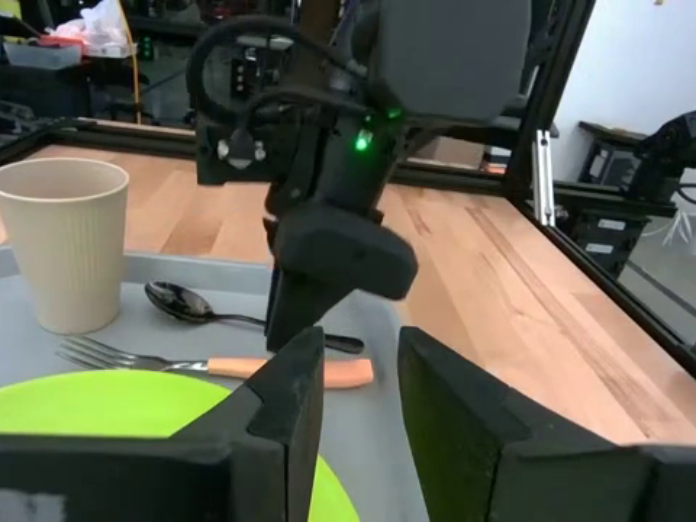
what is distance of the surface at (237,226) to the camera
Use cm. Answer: Roughly 51.1 centimetres from the viewpoint.
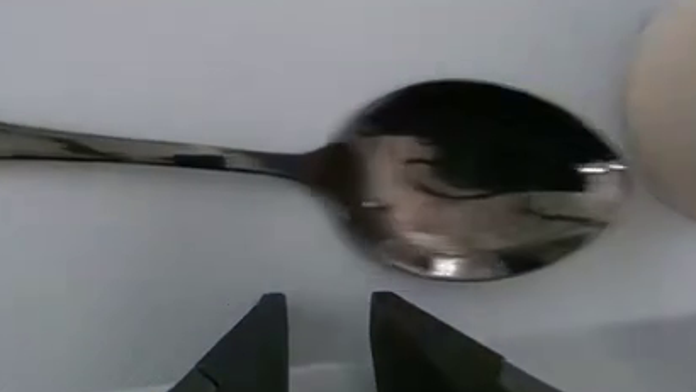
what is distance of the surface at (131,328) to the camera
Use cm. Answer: Roughly 10.0 centimetres from the viewpoint.
